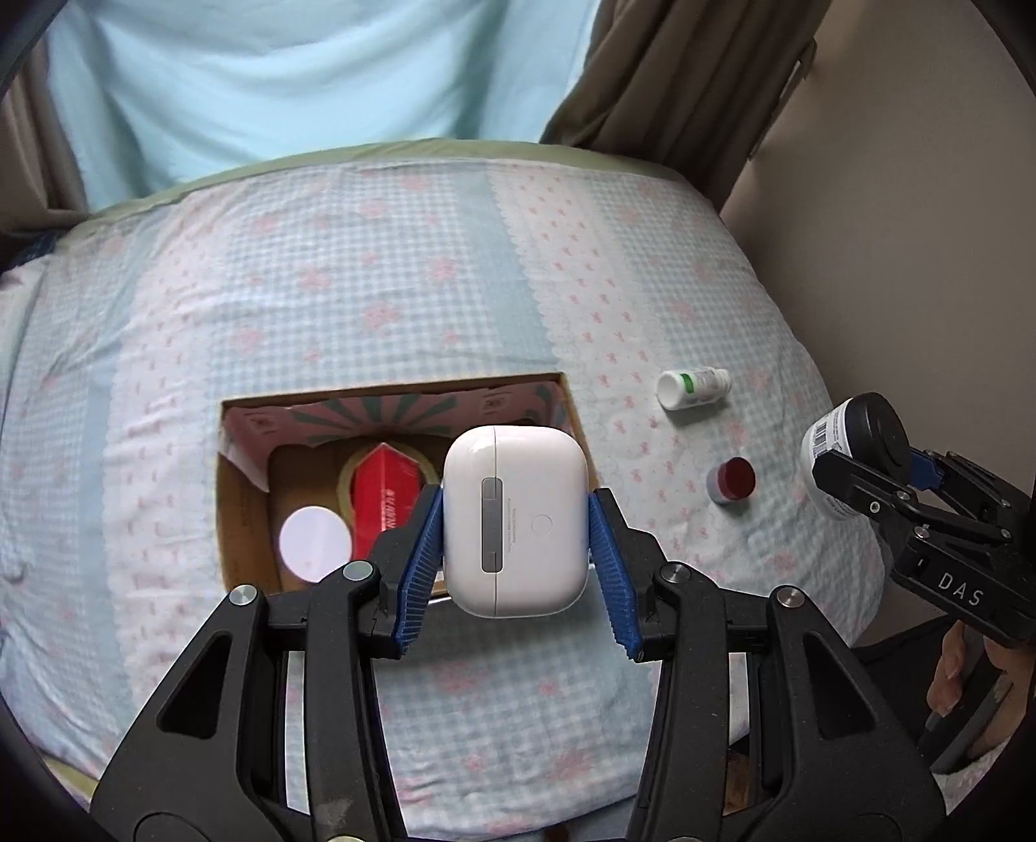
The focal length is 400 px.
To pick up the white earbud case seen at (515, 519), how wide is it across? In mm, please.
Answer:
41 mm
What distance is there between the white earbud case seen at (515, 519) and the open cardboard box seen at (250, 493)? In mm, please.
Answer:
314 mm
